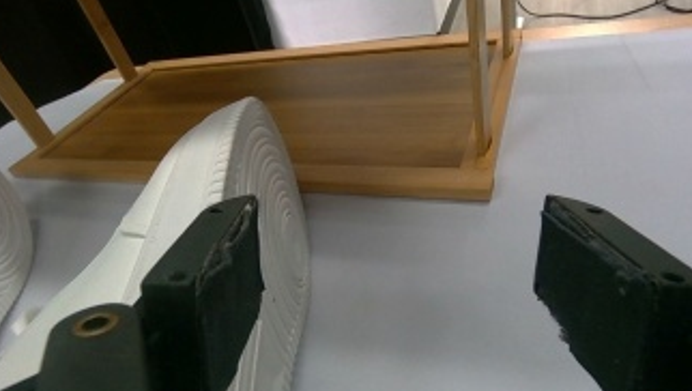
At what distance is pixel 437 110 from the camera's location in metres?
0.362

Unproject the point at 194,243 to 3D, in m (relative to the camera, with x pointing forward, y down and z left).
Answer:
(0.081, 0.008, 0.026)

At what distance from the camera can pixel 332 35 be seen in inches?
80.05

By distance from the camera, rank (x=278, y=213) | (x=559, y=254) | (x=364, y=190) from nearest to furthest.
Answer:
(x=559, y=254)
(x=278, y=213)
(x=364, y=190)

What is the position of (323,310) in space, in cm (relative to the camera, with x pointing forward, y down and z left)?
(25.1, 6.2, 1.2)

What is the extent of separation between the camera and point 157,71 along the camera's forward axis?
0.587 meters

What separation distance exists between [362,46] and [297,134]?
15.1cm

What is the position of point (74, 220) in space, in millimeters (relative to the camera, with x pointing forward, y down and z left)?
(383, 20, 221)

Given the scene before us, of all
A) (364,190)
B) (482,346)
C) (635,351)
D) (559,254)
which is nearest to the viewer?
(635,351)

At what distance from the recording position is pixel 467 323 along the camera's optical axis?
0.224m

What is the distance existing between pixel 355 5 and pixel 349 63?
62.60 inches

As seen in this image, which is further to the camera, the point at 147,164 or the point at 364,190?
the point at 147,164

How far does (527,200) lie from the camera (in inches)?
10.76

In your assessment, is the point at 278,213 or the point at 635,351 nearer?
the point at 635,351

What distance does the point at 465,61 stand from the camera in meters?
0.409

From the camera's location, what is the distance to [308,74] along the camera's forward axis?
1.541 feet

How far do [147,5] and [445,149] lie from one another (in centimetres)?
168.6

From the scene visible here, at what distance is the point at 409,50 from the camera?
0.452 m

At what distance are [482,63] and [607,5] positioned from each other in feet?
6.405

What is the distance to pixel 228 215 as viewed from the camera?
0.094 meters

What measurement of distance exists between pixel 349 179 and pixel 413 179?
4.5cm
